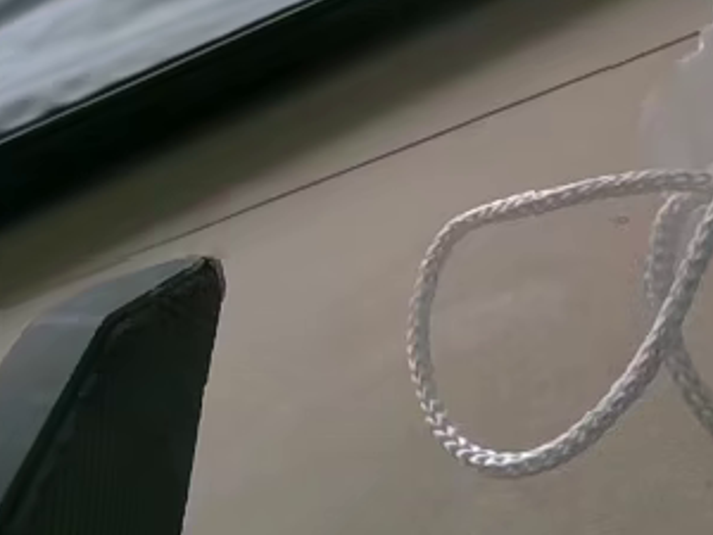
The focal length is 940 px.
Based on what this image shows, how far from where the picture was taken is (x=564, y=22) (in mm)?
307

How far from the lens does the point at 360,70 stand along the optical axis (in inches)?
13.36

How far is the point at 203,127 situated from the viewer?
34.5 centimetres

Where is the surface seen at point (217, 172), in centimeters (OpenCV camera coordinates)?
(-4.5, -3.2, 31.9)

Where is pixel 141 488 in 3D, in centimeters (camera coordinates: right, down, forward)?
(-1.8, 1.8, 8.1)

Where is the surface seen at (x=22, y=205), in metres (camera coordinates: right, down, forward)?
(-0.113, -0.022, 0.333)

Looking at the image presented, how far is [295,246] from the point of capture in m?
0.268

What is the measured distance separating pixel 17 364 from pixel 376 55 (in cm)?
28.2

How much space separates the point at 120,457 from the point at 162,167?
266mm

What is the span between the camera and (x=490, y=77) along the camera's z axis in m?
0.297

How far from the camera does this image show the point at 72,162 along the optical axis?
1.084 ft

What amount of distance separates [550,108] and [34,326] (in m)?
0.212

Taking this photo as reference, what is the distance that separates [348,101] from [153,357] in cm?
24.9

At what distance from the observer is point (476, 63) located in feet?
1.011

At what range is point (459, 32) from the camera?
0.334m

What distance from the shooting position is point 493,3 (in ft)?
1.120
